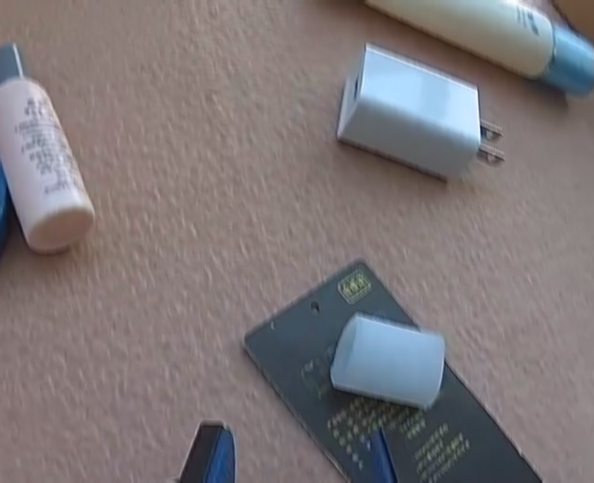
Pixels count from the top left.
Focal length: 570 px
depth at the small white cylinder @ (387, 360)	0.151 metres
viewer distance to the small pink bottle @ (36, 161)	0.141 metres
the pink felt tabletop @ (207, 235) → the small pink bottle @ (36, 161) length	0.055 metres
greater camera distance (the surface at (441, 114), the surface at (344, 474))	the surface at (441, 114)
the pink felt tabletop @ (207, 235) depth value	0.168 metres
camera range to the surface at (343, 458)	0.147 metres
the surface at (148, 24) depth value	0.203 metres
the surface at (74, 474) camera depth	0.125 metres
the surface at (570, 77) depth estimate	0.243 metres
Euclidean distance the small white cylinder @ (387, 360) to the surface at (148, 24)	0.151 metres
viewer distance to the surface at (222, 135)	0.187 metres
